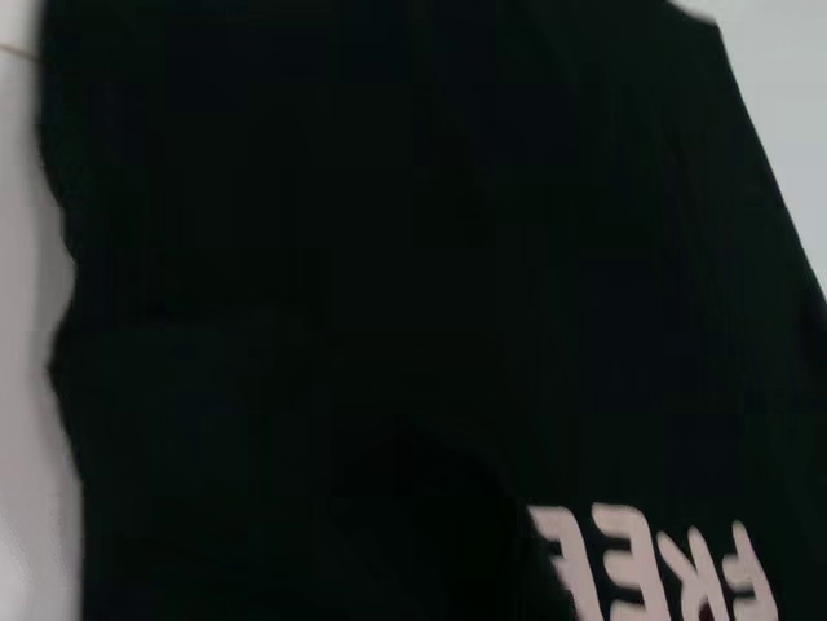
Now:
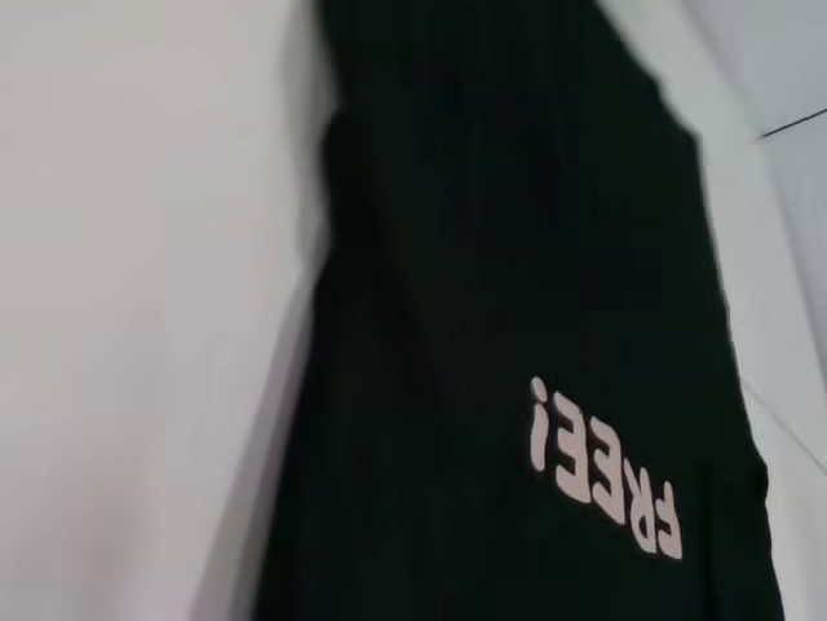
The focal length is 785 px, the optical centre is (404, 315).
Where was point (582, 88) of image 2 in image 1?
[508, 54]
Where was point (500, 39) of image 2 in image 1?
[358, 57]
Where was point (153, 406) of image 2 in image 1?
out of view
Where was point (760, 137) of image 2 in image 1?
out of view
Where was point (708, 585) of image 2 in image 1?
out of view
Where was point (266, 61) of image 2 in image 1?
out of view
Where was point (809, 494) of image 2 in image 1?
out of view
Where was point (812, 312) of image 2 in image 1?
out of view
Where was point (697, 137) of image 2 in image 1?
[709, 23]
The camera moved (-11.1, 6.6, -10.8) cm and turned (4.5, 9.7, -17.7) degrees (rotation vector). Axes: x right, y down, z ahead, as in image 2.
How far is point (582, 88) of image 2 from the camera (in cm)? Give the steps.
Match in image 1: (508, 54)
Lens distortion: small
Corrected for the turn = (508, 54) rotated by (-4.5, -9.7, 17.7) degrees = (438, 146)
Parallax in x = 438 − 582 = -144 px
Pixels from centre = 438 − 404 = 34 px
Depth = (focal length × move right − pixels from centre × move ahead) ÷ parallax = (785 × (-11.1) − 34 × (-10.8)) ÷ (-144) = (-8713.5 − (-367.2)) ÷ (-144) = -8346.3 ÷ (-144) = 58.0 cm
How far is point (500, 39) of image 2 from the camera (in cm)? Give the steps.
Match in image 1: (358, 57)
Lens distortion: small
Corrected for the turn = (358, 57) rotated by (-4.5, -9.7, 17.7) degrees = (298, 97)
Parallax in x = 298 − 500 = -202 px
Pixels from centre = 298 − 404 = -106 px
Depth = (focal length × move right − pixels from centre × move ahead) ÷ parallax = (785 × (-11.1) − (-106) × (-10.8)) ÷ (-202) = (-8713.5 − 1144.8) ÷ (-202) = -9858.3 ÷ (-202) = 48.8 cm
